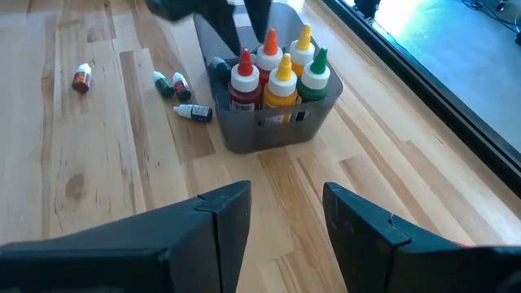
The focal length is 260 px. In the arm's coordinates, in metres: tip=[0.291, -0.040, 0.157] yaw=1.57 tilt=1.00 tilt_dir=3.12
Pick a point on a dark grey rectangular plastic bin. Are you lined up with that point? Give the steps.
Dark grey rectangular plastic bin: at (273, 130)
Where the gripper would land if lowered vertically: (271, 275)
Error right in the image ≈ 0.001 m
Error up in the image ≈ 0.134 m
Image right, in the arm's axes = (cos(yaw), sin(yaw)) = (cos(1.57), sin(1.57)) = (0.001, 1.000)
Image up, in the arm's axes = (-sin(yaw), cos(yaw)) = (-1.000, 0.001)
Move = error right · image right + error up · image up = 0.001 · (0.001, 1.000) + 0.134 · (-1.000, 0.001) = (-0.134, 0.001) m
Target = tip + move = (0.291, -0.040) + (-0.134, 0.001) = (0.157, -0.039) m
Distance to move = √((-0.134)² + 0.001²) = 0.134 m
Lined up (within 0.02 m)? 0.134 ≥ 0.02, so no
